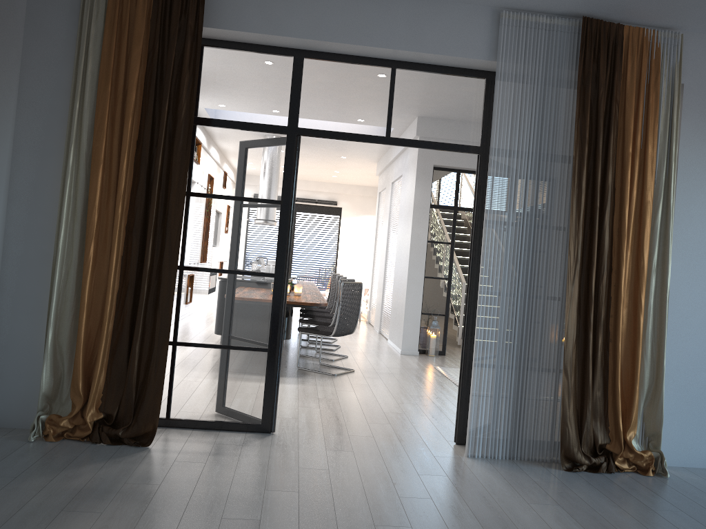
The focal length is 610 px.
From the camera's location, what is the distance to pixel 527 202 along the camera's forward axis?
4167mm

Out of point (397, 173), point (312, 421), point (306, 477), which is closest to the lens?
point (306, 477)

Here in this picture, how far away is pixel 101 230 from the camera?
153 inches

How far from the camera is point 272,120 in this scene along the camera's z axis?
4.29m

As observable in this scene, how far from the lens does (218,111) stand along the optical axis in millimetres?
4256

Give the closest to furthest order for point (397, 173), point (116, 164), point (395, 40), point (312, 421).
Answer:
point (116, 164), point (395, 40), point (312, 421), point (397, 173)

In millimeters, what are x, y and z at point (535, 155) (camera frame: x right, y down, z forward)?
(1253, -641, 4200)

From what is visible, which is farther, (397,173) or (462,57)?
(397,173)

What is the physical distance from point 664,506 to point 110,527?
9.73 feet

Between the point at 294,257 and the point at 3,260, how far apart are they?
43.5 feet

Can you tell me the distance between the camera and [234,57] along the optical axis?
427 centimetres

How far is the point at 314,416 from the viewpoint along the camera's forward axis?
15.8ft

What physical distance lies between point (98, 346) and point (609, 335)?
3373 millimetres

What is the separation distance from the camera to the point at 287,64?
4305 mm

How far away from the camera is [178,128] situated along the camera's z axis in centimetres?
388

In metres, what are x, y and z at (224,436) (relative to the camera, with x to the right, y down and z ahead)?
(-0.86, 1.26, 4.10)

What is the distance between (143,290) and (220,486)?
4.30ft

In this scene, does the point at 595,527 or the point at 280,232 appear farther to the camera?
the point at 280,232

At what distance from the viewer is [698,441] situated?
431 cm

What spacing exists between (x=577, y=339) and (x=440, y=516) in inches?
64.9

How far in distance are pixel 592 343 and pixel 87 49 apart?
382cm

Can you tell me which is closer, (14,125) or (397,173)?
(14,125)

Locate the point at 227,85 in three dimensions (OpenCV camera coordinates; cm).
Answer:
(-87, -114, 426)
